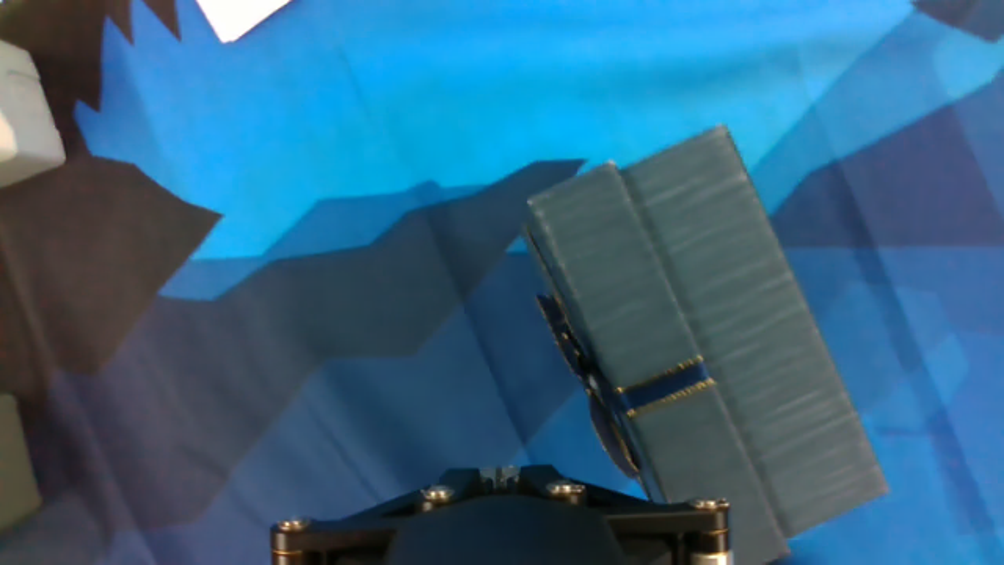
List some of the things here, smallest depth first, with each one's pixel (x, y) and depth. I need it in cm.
gray box: [670, 273], 24.4 cm
white plastic object: [30, 143], 37.8 cm
white plastic object: [19, 492], 39.6 cm

